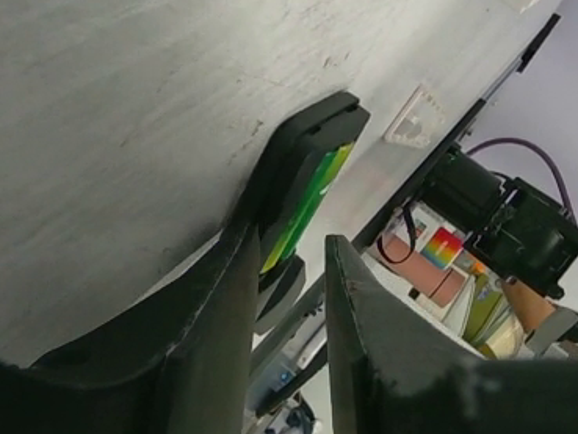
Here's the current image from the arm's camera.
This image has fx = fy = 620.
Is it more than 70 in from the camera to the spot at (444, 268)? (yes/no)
No
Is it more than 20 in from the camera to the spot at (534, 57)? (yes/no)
Yes
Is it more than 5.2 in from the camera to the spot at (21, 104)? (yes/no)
No
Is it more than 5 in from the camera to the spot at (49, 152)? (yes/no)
No
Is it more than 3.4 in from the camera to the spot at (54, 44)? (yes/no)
No
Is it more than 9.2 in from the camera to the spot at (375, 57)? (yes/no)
No
